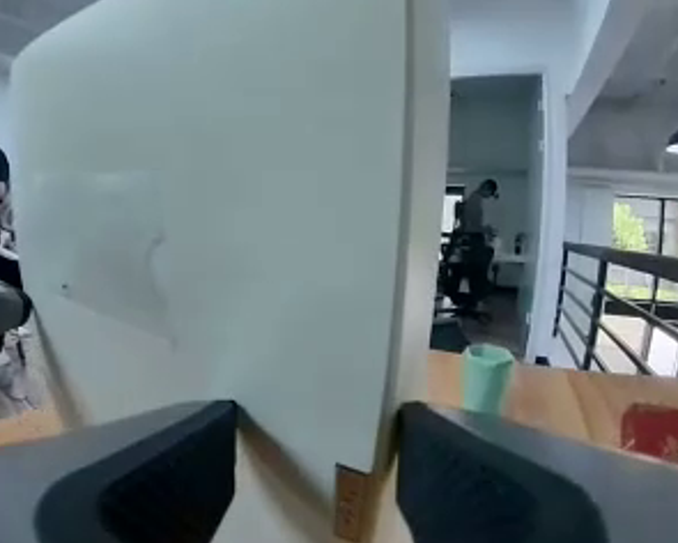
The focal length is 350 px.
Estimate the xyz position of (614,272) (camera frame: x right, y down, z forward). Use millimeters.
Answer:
(4521, 108, 4917)

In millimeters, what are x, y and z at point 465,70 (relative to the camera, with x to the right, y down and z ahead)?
(1093, -1674, 2563)

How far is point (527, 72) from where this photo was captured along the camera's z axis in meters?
2.349

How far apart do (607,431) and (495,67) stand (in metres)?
2.920

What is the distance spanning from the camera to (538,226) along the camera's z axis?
2608 millimetres

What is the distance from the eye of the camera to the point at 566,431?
1.451ft

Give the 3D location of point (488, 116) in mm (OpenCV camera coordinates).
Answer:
(2269, -2278, 4679)

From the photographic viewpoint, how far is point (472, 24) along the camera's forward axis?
2.459m

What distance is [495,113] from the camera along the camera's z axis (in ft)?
15.146

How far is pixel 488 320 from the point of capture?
3781mm

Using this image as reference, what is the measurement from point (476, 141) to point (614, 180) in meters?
2.186

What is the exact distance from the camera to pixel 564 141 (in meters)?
2.311

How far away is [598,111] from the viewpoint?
163.37 inches

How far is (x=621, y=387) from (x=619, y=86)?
5.352 m

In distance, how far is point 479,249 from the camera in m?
3.174
